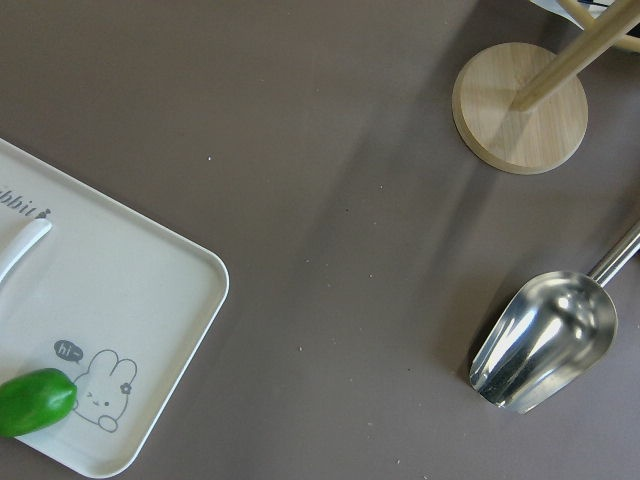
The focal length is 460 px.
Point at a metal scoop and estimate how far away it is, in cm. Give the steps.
Position in the image: (556, 327)
Endpoints: (535, 277), (598, 359)
Apparent size = √((598 − 535)² + (359 − 277)²) = 103 px
Physical size ≈ 9.3 cm
Distance = focal length × physical size ÷ apparent size = 460 × 9.3 ÷ 103 = 41.5 cm
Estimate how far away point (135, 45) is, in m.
0.485
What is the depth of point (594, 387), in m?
0.456
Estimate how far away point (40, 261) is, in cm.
43.5
